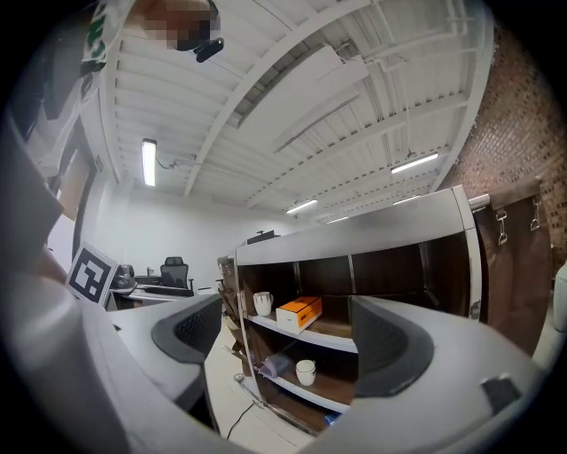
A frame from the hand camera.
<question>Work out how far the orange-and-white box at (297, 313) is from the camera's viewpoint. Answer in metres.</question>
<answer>Approx. 0.357 m.</answer>
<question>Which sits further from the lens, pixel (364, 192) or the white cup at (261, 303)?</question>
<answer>Pixel (364, 192).</answer>
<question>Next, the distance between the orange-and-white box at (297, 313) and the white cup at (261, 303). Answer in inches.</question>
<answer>Approx. 8.8 in.</answer>
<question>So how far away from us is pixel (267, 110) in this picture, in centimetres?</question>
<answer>Approx. 122.4 cm.</answer>
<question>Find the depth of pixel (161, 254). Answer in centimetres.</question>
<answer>Approx. 234.3 cm.</answer>
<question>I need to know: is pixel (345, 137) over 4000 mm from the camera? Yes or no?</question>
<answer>No.</answer>
